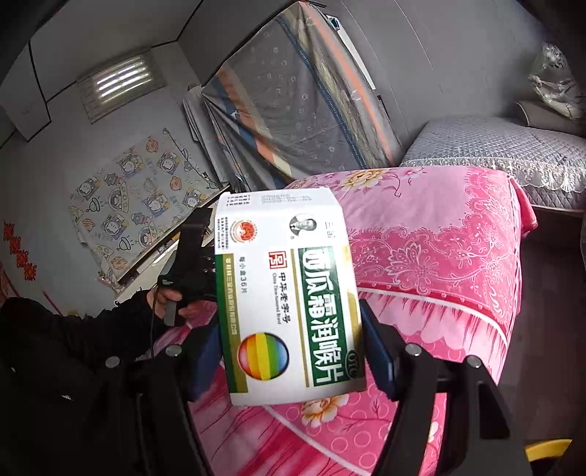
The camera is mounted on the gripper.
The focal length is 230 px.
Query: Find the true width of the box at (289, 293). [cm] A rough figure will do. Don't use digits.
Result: six centimetres
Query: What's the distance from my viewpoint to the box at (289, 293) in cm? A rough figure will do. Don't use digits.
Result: ten centimetres
